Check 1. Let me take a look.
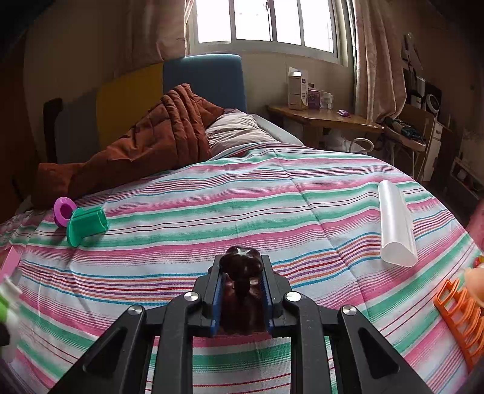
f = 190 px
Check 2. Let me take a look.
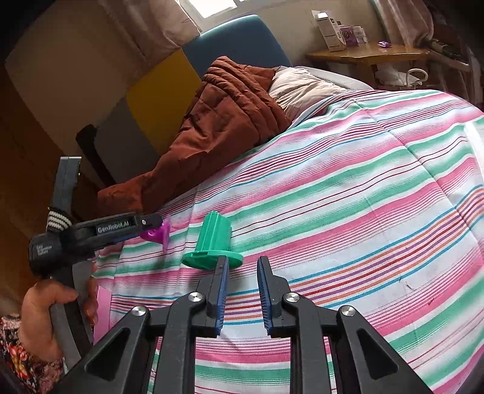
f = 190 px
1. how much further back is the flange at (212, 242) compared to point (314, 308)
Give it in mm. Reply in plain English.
122 mm behind.
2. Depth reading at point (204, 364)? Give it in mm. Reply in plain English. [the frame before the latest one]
Close to 98 mm.
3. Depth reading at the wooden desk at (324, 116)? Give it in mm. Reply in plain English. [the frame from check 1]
I'd say 696 mm.
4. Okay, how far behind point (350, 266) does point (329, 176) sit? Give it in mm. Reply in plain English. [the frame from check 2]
The gap is 65 mm.
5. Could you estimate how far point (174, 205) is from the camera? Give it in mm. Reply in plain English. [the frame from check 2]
Close to 332 mm.
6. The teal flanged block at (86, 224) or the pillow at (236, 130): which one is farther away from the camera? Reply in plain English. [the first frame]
My answer is the pillow.
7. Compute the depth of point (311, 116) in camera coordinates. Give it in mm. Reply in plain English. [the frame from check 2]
306 mm or so.
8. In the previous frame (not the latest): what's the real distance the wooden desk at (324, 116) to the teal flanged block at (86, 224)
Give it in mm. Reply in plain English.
About 891 mm apart.
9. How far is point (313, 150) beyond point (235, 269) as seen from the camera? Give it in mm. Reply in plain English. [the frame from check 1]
Around 289 mm deeper.
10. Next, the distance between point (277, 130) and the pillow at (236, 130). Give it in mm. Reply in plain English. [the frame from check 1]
Roughly 190 mm.
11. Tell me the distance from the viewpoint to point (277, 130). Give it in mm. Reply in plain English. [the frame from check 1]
About 578 mm.
